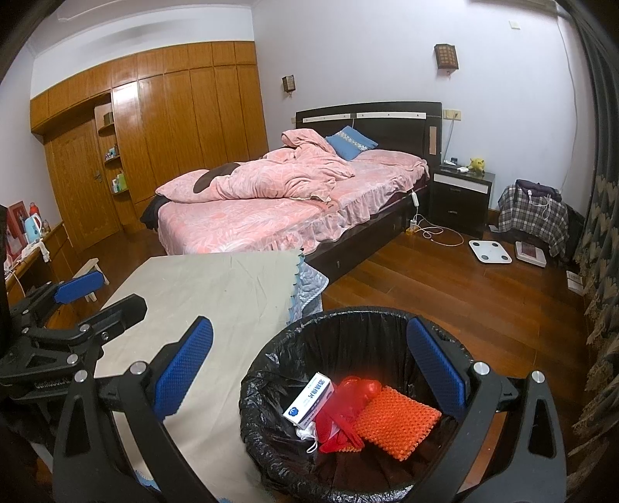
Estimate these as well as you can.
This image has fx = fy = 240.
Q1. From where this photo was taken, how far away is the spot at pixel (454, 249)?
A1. Estimated at 1.420 metres.

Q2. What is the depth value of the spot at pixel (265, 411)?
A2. About 0.269 metres from the camera.

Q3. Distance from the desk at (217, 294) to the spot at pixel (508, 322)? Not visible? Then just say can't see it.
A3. About 1.263 metres.

